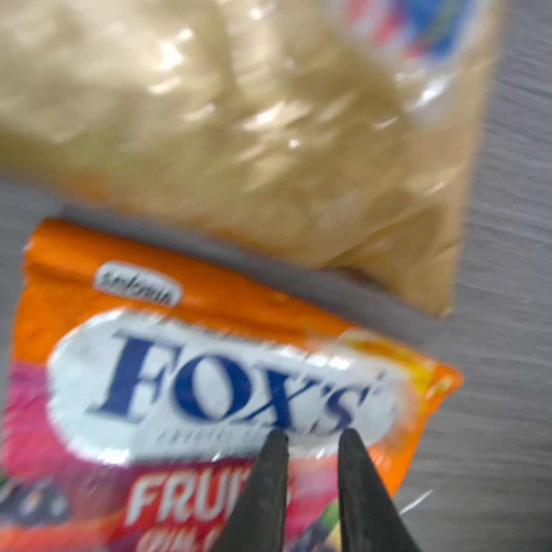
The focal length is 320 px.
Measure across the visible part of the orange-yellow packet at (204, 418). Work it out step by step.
Actual size ≈ 11.5 cm
Edge pixels: (9, 390), (414, 449)
Apparent size = √((414 − 9)² + (449 − 390)²) = 409 px
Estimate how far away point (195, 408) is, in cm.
8.2
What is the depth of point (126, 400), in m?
0.079
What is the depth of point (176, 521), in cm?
8.2
